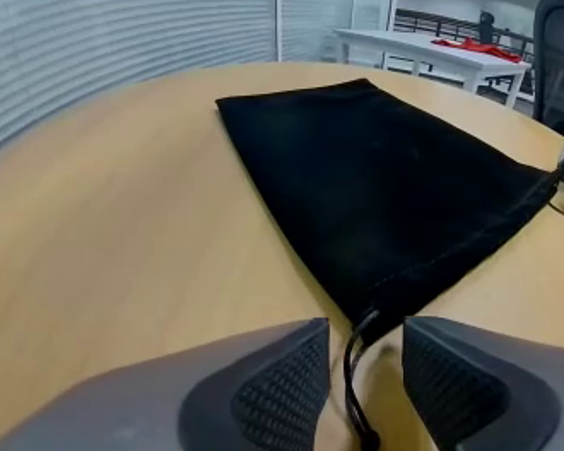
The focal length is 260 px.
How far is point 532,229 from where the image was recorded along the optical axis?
137 mm

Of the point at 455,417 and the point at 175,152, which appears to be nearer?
the point at 455,417

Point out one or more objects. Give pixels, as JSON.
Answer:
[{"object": "drawstring", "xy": [368, 436]}]

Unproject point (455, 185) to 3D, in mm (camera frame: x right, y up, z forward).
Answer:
(141, 31, 178)

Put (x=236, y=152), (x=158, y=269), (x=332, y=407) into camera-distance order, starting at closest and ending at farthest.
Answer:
(x=332, y=407)
(x=158, y=269)
(x=236, y=152)

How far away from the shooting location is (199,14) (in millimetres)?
637

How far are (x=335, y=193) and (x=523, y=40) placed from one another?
4.479 meters

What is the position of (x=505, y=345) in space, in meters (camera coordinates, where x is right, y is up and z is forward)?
(0.059, -0.037, 0.053)

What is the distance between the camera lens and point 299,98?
0.333m

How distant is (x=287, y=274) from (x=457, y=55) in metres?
1.238

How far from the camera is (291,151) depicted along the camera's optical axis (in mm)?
236

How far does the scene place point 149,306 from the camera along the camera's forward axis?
14.3 centimetres

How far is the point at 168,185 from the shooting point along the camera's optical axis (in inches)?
8.77

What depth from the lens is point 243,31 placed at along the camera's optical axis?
0.812m

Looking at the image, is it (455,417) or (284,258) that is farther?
(284,258)

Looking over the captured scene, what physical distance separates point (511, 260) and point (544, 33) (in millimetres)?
600

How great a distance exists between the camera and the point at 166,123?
32.6cm

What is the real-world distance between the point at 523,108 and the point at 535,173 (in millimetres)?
3944
